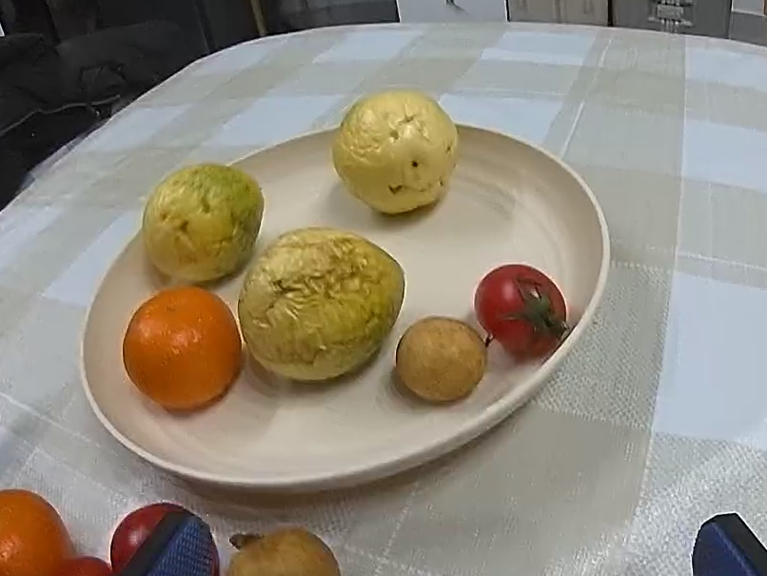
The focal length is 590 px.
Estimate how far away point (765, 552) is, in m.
0.090
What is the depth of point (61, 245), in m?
0.303
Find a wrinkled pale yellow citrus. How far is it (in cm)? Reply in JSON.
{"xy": [320, 304], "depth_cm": 16.9}
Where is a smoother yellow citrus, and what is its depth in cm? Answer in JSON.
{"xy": [396, 151], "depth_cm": 22.7}
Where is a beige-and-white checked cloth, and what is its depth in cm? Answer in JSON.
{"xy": [760, 368], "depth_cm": 18.7}
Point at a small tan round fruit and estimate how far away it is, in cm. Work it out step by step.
Position in the image: (442, 359)
Opposite edges: (395, 361), (488, 361)
Apparent size = 488 - 395 = 93 px
Physical size: about 2.8 cm
Distance from the camera = focal length * physical size / apparent size = 590 * 2.8 / 93 = 17.8 cm
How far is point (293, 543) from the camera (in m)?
0.137
